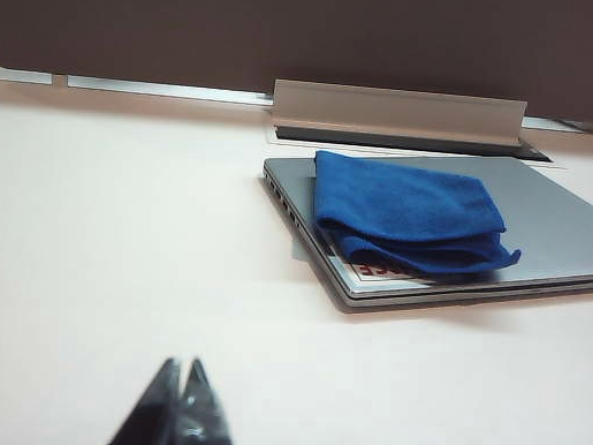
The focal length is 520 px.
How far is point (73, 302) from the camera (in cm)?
36.3
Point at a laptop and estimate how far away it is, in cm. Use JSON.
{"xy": [548, 220], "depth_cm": 50.8}
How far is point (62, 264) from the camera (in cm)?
40.1
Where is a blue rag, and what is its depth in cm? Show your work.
Position in the image: (427, 220)
Edge pixels: (315, 202), (498, 234)
Size in the image = sqrt((498 - 315)**2 + (234 - 202)**2) = 186 px
Physical size ~ 14.1 cm
Distance from the camera = focal length * physical size / size in the image = 520 * 14.1 / 186 = 39.4 cm
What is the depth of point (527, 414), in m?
0.311
